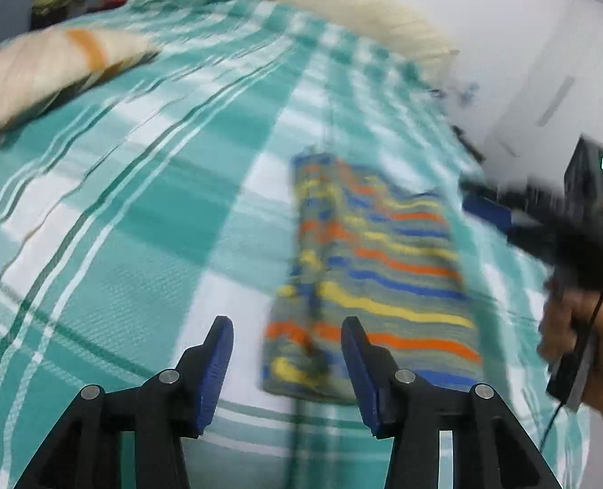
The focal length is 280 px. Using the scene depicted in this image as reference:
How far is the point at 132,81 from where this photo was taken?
0.949 ft

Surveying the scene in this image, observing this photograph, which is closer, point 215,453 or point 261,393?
point 215,453

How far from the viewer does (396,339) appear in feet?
0.605

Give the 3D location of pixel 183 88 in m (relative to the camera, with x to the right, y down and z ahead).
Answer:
(-0.163, -0.223, 0.322)

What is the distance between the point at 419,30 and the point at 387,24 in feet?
0.659

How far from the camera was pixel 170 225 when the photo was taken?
18.1 centimetres

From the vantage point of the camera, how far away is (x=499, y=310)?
305 millimetres

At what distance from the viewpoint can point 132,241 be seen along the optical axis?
0.159 meters

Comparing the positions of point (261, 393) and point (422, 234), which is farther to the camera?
point (422, 234)

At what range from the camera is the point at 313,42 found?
101.1 cm

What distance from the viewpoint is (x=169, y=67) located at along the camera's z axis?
372 millimetres

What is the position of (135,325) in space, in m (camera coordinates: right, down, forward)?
(-0.092, 0.045, 0.130)

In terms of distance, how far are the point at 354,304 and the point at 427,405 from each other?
4.92 inches

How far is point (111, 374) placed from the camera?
0.349 ft

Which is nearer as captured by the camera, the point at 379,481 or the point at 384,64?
the point at 379,481

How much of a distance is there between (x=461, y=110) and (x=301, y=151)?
1.932 metres

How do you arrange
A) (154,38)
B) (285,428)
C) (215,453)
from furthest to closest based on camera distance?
(154,38) > (285,428) > (215,453)

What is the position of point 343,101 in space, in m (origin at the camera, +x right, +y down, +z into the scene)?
(0.107, -0.353, 0.616)

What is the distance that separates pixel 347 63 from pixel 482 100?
1.232 meters

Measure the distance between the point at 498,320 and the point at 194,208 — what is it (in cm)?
37.9

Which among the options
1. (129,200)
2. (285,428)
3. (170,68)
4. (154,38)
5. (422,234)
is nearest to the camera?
(285,428)

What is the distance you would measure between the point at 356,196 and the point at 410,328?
0.144 m

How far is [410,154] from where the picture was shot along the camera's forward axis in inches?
21.22
